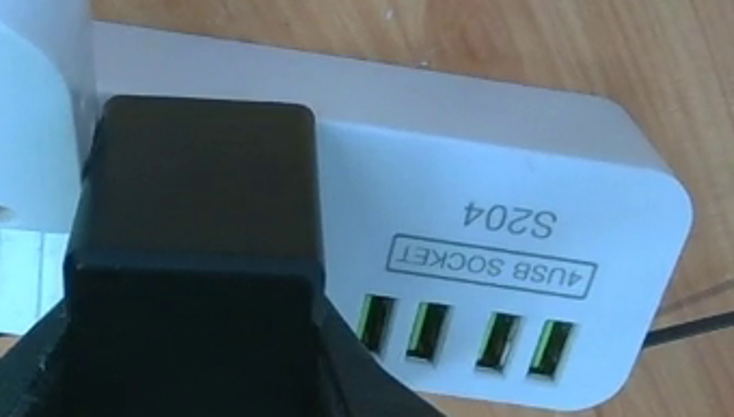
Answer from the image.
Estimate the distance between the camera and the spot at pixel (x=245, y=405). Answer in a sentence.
The distance between the lens and the spot at pixel (x=245, y=405) is 117 mm.
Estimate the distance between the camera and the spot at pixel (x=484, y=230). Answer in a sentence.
The distance between the lens and the spot at pixel (x=484, y=230) is 161 mm.
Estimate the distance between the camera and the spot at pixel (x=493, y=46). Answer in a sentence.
The distance between the lens and the spot at pixel (x=493, y=46) is 171 mm.
